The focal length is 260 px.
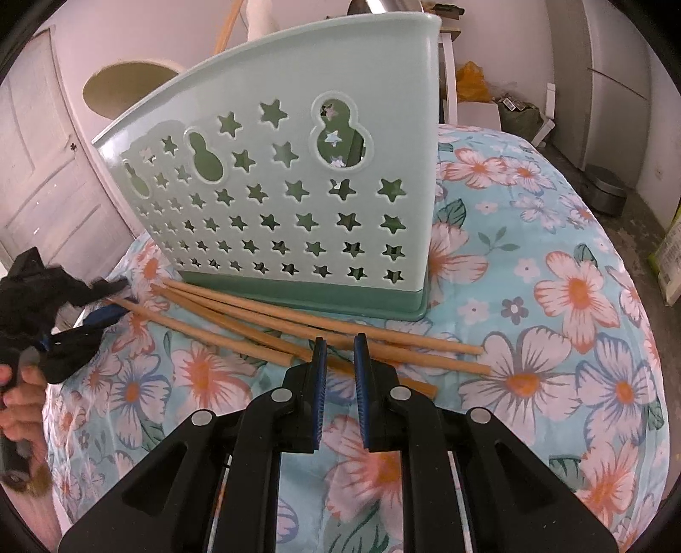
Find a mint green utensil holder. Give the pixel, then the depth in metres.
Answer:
[298, 170], 0.091 metres

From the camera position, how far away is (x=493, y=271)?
146mm

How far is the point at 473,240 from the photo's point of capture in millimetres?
165

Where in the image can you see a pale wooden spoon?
[124,85]

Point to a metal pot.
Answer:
[605,196]

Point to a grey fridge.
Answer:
(617,77)

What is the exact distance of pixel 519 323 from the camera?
0.120m

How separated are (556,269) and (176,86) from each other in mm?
226

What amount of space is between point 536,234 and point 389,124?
0.511 ft

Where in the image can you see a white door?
[38,170]

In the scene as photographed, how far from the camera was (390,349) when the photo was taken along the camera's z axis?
0.130 m

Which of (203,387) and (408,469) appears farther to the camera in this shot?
(203,387)

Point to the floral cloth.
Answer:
(575, 298)

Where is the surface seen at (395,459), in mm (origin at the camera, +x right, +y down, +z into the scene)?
(26, 79, 95)

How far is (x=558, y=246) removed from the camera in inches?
5.46

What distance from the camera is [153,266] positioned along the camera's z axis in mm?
199

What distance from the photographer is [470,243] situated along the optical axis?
16.5 cm

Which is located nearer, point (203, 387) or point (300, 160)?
point (300, 160)

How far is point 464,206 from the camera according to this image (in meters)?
0.185

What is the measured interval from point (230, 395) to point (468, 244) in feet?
0.585

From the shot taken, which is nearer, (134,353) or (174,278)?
(134,353)

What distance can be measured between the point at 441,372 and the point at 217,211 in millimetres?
139

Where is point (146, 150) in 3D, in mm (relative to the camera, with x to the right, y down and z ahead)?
(-93, -64, 90)
